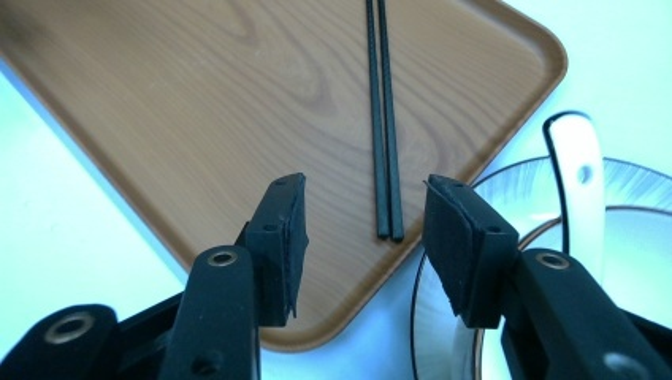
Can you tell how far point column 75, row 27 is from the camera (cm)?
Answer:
23.2
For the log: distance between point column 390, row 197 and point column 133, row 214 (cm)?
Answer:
13.8
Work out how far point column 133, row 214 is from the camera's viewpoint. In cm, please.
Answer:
18.3
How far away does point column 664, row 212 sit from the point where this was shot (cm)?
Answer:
11.5
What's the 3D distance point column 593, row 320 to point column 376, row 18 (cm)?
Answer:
23.6
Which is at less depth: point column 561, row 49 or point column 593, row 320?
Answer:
point column 593, row 320
